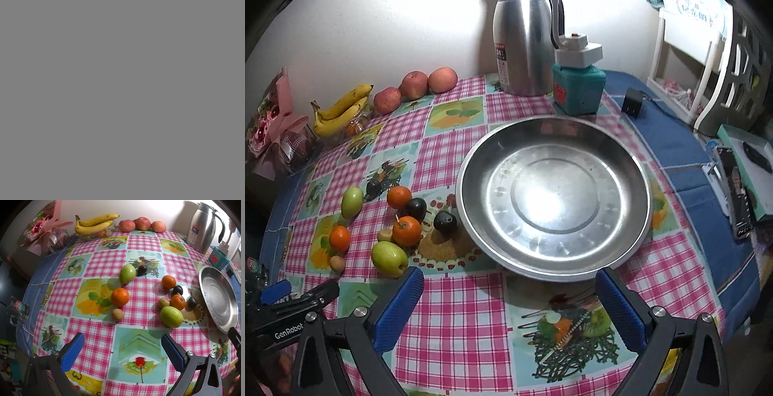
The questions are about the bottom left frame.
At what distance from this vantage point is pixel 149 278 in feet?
0.755

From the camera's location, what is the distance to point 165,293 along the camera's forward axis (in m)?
0.210

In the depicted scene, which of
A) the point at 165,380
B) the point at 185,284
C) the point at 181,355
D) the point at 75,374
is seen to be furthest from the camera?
the point at 185,284

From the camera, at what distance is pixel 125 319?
0.651 feet

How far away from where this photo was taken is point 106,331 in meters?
0.193

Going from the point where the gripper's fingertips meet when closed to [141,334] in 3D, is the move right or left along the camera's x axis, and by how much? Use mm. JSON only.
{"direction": "right", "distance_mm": 39}

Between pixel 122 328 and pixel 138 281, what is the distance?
0.124 m

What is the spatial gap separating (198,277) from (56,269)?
0.540m

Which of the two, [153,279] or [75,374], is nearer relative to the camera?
[75,374]

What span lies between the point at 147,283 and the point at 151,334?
125mm

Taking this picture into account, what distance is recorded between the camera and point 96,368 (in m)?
0.159

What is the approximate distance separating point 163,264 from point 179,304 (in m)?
0.144

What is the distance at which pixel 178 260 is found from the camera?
0.803ft

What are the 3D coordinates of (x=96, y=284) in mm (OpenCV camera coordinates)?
(-69, -58, 241)

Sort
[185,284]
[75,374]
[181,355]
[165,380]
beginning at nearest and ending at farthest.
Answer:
[181,355], [165,380], [75,374], [185,284]

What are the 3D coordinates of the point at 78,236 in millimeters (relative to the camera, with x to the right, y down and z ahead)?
(-212, -336, 312)

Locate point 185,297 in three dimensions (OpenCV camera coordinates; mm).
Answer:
(165, -23, 199)

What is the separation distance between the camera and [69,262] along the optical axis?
304mm

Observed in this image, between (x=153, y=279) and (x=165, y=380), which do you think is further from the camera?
(x=153, y=279)

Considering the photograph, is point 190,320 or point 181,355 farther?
point 190,320

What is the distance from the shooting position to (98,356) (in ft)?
0.562

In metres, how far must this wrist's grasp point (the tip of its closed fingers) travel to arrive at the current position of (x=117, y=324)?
0.067

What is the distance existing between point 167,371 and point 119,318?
0.508ft

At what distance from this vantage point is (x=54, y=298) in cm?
24.6

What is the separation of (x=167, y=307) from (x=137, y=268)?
145 mm

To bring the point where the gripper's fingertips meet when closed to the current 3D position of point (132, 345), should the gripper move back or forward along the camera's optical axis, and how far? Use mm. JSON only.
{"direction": "forward", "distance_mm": 45}

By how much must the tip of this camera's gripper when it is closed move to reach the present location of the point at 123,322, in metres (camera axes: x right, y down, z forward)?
(0.004, 0.001, 0.065)
